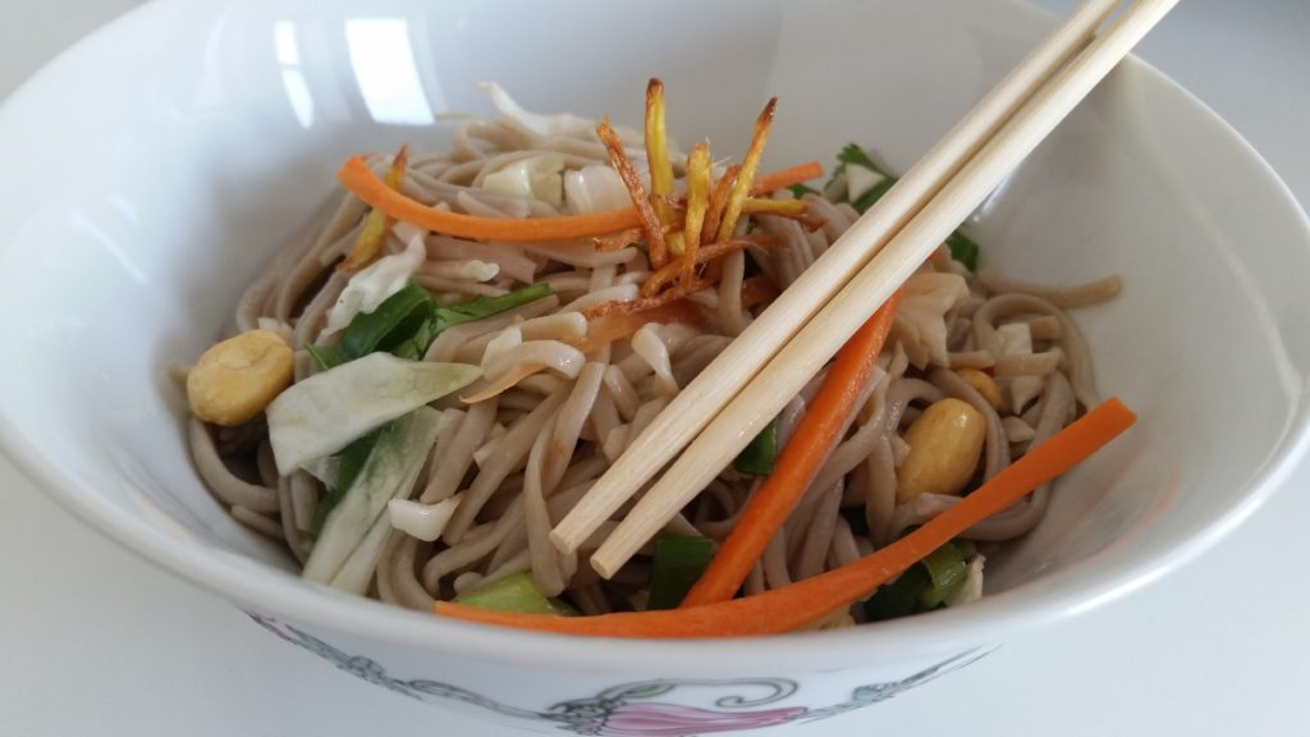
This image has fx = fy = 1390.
How much larger is the depth of the crispy fried garnish near <660, 161> than that of the julienned carrot near <843, 577>? Around 0.9 inches.
How much larger is the depth of pixel <617, 51> than that of pixel <1268, 243>? Around 2.8 inches.
How much larger is the depth of pixel <1109, 120> than that of the shredded cabbage near <352, 403>? Around 1.1 inches.
What's the distance to the roasted peanut near <238, 376> from the camera position? Around 6.9 inches.
